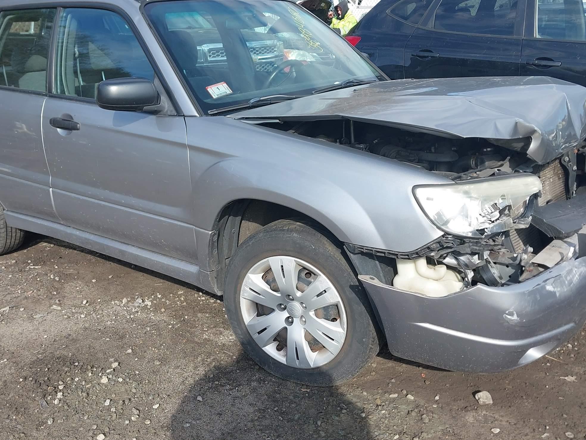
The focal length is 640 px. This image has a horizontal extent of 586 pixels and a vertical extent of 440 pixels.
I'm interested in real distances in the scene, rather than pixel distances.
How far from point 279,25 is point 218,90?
0.86m

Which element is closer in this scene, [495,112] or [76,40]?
[495,112]

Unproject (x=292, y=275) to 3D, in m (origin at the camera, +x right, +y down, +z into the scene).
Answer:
(0.00, 0.25, 2.87)

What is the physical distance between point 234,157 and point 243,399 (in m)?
1.13

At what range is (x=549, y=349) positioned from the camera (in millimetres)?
2664

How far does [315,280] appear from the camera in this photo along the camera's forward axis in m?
2.83

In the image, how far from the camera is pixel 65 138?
3.63 metres

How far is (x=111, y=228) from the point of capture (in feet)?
12.0

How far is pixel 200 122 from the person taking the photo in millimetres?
3083

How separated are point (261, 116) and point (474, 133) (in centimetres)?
99

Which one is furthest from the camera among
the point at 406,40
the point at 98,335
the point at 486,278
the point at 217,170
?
the point at 406,40

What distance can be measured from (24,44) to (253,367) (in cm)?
251

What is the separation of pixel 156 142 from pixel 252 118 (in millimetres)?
534

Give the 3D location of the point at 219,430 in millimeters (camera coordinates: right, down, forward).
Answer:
(-321, 913, 2781)

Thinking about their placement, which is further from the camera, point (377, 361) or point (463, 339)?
point (377, 361)

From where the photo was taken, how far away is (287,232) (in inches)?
112

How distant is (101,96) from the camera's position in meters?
2.99

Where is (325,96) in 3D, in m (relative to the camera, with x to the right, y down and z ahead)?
(0.17, -0.66, 3.41)

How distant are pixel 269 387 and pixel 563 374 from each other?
4.58 feet

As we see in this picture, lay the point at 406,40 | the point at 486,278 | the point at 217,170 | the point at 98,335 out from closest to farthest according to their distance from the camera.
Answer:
the point at 486,278, the point at 217,170, the point at 98,335, the point at 406,40

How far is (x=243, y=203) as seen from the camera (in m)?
3.08

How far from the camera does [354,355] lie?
2.81 meters
